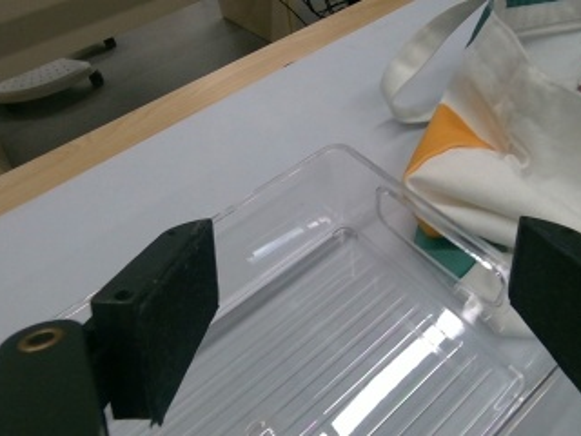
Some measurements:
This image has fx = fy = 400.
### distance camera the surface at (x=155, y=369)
0.071 m.

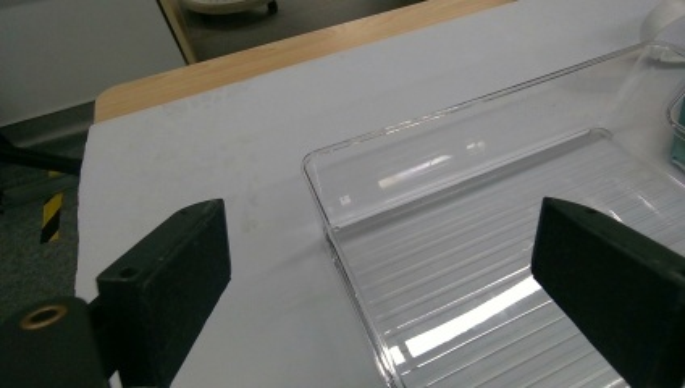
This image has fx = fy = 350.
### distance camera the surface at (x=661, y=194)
0.248 m.

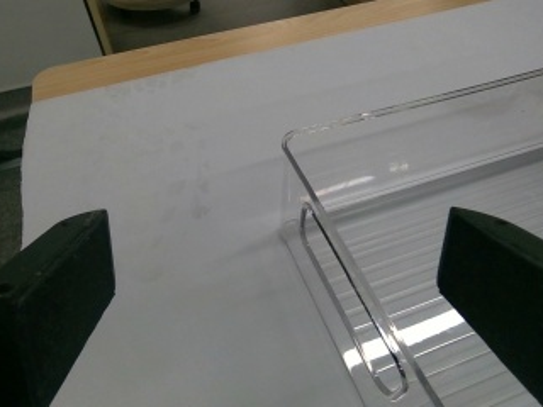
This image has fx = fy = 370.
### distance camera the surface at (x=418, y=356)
0.200 m.

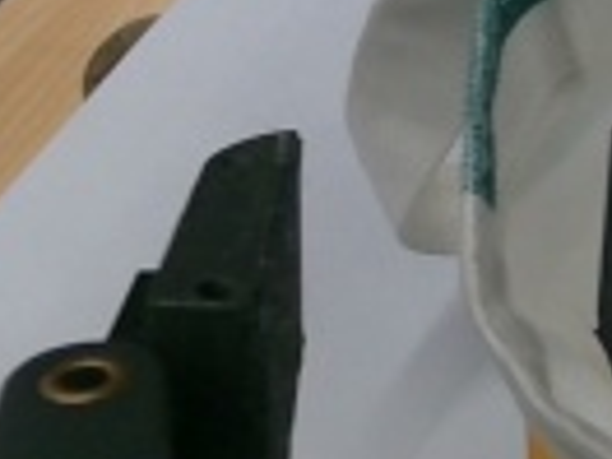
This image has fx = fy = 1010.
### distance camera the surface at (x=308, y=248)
0.296 m.

